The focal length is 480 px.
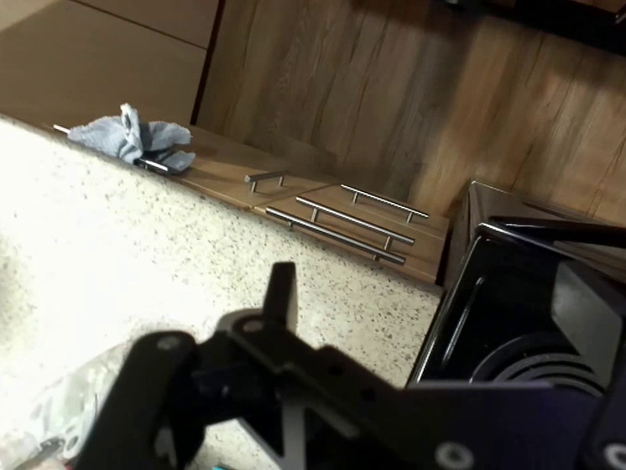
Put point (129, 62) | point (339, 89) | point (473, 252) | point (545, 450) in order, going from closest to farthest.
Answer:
1. point (545, 450)
2. point (473, 252)
3. point (129, 62)
4. point (339, 89)

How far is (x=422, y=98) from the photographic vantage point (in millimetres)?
1260

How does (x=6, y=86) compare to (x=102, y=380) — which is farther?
(x=6, y=86)

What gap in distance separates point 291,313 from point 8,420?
79.8 centimetres

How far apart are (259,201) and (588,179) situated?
89.5 cm

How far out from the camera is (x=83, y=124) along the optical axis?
36.87 inches

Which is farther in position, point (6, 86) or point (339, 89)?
point (339, 89)

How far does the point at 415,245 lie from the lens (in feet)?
2.605

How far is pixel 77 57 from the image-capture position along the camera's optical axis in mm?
936

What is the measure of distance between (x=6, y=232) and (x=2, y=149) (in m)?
0.111

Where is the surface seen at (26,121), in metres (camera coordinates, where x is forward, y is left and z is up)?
(0.695, 0.400, 0.159)

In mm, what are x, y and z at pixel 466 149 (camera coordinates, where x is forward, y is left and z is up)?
(1249, -408, 226)

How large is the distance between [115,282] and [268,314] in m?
0.567

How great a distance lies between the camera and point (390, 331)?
0.544 meters

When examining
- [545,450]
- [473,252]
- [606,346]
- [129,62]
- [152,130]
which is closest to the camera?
[545,450]

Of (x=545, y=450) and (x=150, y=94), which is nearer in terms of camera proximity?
(x=545, y=450)

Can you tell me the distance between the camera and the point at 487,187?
3.827 feet

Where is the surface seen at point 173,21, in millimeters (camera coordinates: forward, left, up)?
(1171, 333, 514)

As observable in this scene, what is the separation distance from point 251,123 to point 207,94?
0.159 metres

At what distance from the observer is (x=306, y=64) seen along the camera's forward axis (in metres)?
1.332

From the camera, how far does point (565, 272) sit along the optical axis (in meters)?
0.150

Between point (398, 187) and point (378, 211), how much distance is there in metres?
0.356

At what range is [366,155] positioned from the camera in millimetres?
1327
